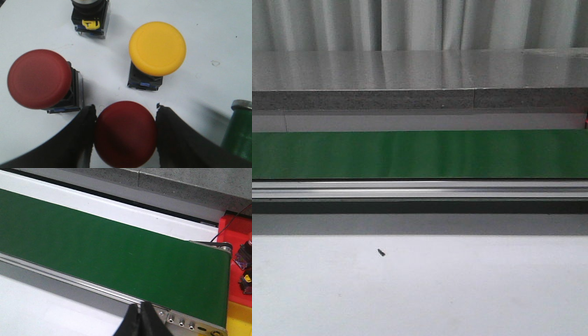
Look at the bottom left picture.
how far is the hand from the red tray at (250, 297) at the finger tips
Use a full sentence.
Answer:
The gap from the gripper tips to the red tray at (250, 297) is around 354 millimetres.
